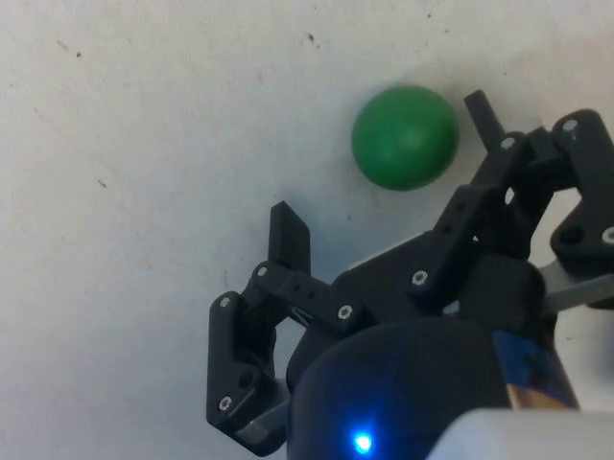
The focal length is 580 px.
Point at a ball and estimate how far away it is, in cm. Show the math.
Position in the image: (403, 138)
Edge pixels: (351, 138), (458, 138)
Size in the image = 458 - 351 = 107 px
Real size ≈ 4.2 cm
Distance = focal length * real size / size in the image = 580 * 4.2 / 107 = 22.8 cm
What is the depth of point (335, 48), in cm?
24.0
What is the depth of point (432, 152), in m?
0.223
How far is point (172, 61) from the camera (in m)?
0.246
